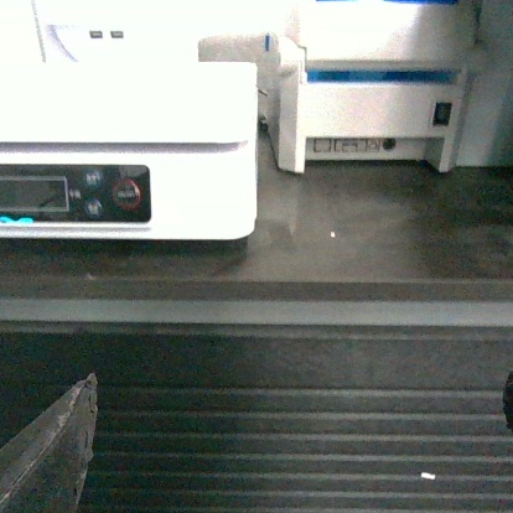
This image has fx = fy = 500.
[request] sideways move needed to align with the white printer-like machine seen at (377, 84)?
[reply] Right 10.0cm.
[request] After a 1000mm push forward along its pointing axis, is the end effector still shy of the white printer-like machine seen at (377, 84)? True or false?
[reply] False.
